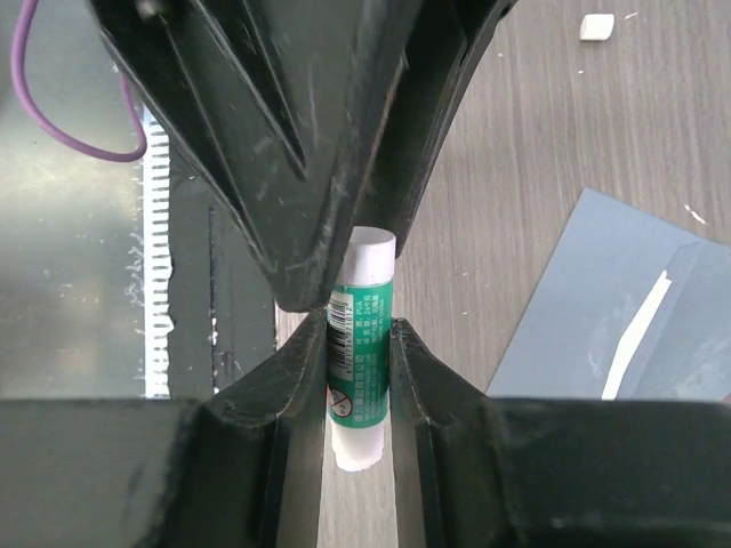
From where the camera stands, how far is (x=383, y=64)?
0.265 ft

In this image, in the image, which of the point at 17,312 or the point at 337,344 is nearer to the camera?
the point at 337,344

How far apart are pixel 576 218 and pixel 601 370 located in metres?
0.13

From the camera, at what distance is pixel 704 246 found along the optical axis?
0.38 metres

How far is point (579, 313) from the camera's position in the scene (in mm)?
385

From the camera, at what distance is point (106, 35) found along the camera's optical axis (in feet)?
0.28

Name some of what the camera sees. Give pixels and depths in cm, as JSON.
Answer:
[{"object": "green-labelled glue stick", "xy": [360, 331], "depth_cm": 12.5}]

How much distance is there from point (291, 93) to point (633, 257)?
15.07 inches

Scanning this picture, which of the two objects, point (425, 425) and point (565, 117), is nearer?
point (425, 425)

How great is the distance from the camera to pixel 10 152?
450 mm

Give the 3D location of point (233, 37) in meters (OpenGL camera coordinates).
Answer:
(-0.026, 0.047, -0.087)

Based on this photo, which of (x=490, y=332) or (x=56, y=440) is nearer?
(x=56, y=440)

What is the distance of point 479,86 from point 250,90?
1.187 ft

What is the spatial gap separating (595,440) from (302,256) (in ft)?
0.27

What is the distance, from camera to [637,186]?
387mm

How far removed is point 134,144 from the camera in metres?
0.44

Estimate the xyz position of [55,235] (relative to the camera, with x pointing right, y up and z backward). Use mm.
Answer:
(-310, 38, -439)

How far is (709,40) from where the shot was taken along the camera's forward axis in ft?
1.27
